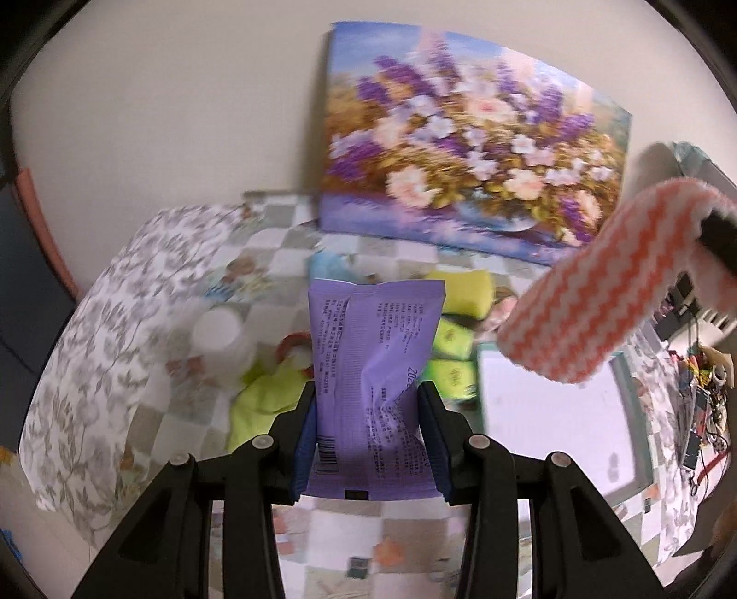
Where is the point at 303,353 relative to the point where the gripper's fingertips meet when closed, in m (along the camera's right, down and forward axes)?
(-0.077, 0.010, 0.206)

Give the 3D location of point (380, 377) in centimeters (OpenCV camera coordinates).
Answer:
(0.5, 2.3, 10.5)

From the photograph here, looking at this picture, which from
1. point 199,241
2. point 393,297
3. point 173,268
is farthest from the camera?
point 199,241

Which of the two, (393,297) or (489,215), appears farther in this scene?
(489,215)

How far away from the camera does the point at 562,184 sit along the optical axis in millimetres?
389

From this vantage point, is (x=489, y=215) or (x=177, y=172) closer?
(x=489, y=215)

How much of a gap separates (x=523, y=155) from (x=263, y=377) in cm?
51.7

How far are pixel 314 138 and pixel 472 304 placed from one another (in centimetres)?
42.9

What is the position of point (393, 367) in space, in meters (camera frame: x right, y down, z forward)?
(0.010, 0.020, 0.108)

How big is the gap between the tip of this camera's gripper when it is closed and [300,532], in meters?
0.199

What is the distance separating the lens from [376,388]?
0.340 ft

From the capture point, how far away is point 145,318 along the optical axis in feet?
1.151

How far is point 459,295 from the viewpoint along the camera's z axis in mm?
339

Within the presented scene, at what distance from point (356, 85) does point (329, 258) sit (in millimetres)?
296

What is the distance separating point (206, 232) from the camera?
491 millimetres

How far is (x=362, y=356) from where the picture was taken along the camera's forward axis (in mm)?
106

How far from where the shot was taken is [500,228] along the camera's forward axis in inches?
18.00

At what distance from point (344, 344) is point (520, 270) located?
47.2 centimetres

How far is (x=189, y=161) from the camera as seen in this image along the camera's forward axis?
0.490 metres

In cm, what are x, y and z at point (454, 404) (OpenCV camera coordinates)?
(10.1, 10.1, 30.4)

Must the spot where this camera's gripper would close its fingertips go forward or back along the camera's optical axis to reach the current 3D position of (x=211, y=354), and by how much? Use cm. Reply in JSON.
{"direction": "forward", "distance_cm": 8.7}

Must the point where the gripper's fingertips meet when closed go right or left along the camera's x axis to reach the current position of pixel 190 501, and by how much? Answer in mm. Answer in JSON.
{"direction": "left", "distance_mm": 45}

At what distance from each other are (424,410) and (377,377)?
0.022m

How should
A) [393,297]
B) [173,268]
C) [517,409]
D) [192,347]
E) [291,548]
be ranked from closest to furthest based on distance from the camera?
[393,297], [291,548], [517,409], [192,347], [173,268]

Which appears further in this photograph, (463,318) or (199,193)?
(199,193)

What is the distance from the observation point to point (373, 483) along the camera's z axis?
9.3 cm

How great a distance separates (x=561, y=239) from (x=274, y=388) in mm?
557
